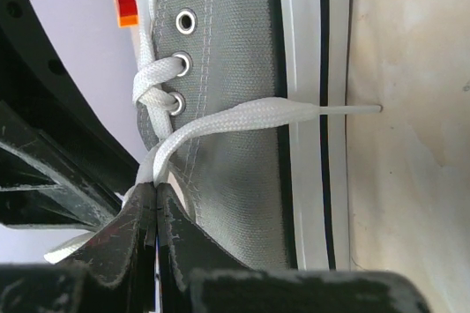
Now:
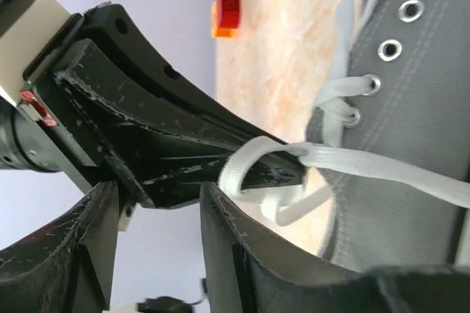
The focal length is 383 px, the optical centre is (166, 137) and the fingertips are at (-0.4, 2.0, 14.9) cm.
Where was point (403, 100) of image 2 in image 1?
[211, 74]
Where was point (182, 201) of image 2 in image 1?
[23, 222]
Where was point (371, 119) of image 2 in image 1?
[193, 101]
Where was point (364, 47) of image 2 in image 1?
[162, 24]
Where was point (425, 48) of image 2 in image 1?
[211, 13]
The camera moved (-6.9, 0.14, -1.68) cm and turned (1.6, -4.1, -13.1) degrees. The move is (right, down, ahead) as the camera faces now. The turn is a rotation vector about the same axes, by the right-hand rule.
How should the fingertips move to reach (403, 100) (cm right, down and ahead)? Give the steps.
In image 1: (211, 74)
Lens distortion: small
Corrected for the turn = (211, 74) rotated by (-1.6, 4.1, 13.1) degrees = (251, 99)
Parallax in x = 251 − 403 = -152 px
Pixels from centre = 251 − 166 = 85 px
Depth = (focal length × move right − pixels from centre × move ahead) ÷ parallax = (383 × (-6.9) − 85 × (-1.68)) ÷ (-152) = (-2642.7 − (-142.8)) ÷ (-152) = -2499.9 ÷ (-152) = 16.4 cm
Right of the camera ≈ 10.3 cm
Down from the camera ≈ -1.6 cm
From the fingertips = (right, down, depth) − fingertips = (10.3, -1.6, 16.4) − (-0.4, 2.0, 14.9) = (10.7, -3.6, 1.5) cm
Is that point where the fingertips would close? no
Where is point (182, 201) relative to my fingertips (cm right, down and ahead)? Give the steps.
In image 1: (23, 222)
Lens distortion: small
Corrected for the turn = (23, 222) rotated by (-1.6, 4.1, 13.1) degrees = (36, 200)
Parallax in x = 36 − 182 = -146 px
Pixels from centre = 36 − 166 = -130 px
Depth = (focal length × move right − pixels from centre × move ahead) ÷ parallax = (383 × (-6.9) − (-130) × (-1.68)) ÷ (-146) = (-2642.7 − 218.4) ÷ (-146) = -2861.1 ÷ (-146) = 19.6 cm
Right of the camera = (x − centre x) × depth ÷ focal length = (182 − 166) × 19.6 ÷ 383 = 0.8 cm
Down from the camera = (y − centre y) × depth ÷ focal length = (201 − 137) × 19.6 ÷ 383 = 3.3 cm
From the fingertips = (right, down, depth) − fingertips = (0.8, 3.3, 19.6) − (-0.4, 2.0, 14.9) = (1.2, 1.3, 4.7) cm
Is that point where the fingertips would close? no
